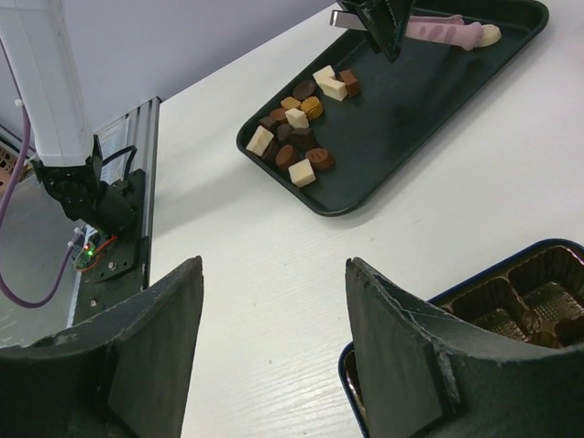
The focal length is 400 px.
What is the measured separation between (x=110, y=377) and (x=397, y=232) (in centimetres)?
35.0

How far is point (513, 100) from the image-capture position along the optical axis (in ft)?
1.37

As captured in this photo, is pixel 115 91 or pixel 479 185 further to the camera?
pixel 115 91

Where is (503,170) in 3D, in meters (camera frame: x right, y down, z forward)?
(0.198, -0.045, 0.377)

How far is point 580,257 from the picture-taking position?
261mm

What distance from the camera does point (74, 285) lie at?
557 millimetres

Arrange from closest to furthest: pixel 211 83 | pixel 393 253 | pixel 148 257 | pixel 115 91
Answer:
pixel 393 253 → pixel 148 257 → pixel 211 83 → pixel 115 91

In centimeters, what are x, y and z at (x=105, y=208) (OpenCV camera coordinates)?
(-25.4, -1.4, 53.0)

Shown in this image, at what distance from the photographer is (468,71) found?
0.47 m

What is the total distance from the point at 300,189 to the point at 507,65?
266 millimetres

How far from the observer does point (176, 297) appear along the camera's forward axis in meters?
0.11

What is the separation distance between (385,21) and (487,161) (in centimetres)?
17.9

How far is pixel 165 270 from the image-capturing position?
1.634ft

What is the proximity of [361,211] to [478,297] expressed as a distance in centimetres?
15.9

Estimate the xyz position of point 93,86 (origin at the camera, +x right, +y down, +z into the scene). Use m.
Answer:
(-0.380, -0.254, 0.743)

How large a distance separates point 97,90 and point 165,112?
15.0 centimetres

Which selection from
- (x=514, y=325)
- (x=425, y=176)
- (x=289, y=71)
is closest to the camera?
(x=514, y=325)

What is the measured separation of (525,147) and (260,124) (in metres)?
0.31

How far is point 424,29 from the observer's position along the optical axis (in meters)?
0.44

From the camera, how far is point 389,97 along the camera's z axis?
0.50 m

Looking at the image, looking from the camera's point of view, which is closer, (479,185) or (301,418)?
(301,418)

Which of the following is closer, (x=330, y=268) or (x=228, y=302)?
(x=330, y=268)

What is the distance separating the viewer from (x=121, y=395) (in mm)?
71
